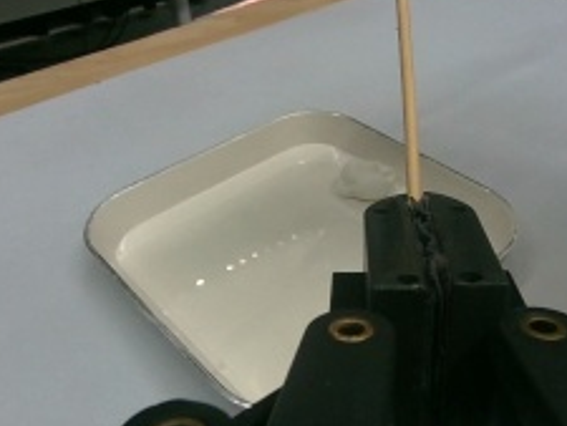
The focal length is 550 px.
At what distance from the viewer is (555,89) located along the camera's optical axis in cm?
34.9

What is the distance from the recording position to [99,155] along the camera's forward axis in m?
0.332

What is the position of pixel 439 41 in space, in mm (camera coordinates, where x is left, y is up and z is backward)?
(-123, 134, -418)

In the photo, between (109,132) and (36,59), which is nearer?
(109,132)

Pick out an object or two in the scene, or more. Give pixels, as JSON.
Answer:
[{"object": "thin wooden skewer", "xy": [406, 61]}]

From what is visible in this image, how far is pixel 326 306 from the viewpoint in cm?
22.5

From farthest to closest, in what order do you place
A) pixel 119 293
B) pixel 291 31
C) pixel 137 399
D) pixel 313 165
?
1. pixel 291 31
2. pixel 313 165
3. pixel 119 293
4. pixel 137 399

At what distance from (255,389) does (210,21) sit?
41.1cm

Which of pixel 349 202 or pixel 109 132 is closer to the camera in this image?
pixel 349 202

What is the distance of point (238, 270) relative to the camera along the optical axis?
0.812 ft

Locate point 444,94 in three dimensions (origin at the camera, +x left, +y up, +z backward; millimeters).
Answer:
(-108, 79, -356)

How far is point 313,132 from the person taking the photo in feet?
1.034

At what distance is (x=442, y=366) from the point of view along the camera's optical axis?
3.05 inches

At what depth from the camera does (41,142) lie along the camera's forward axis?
1.141 feet

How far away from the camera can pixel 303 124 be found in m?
0.314

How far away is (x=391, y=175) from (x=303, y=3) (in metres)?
0.317

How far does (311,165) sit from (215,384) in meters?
0.149

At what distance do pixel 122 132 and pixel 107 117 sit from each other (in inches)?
0.92
